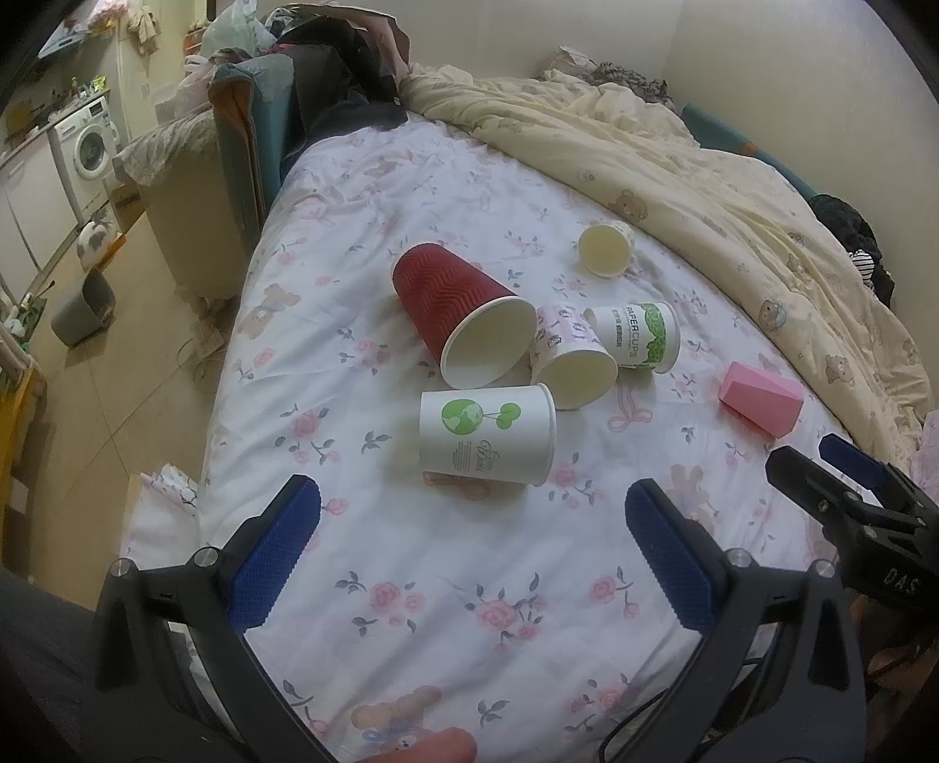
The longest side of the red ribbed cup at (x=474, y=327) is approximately 13.2 centimeters.
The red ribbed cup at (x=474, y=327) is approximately 7.3 centimeters in width.
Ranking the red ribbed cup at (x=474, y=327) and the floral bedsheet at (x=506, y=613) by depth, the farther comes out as the red ribbed cup.
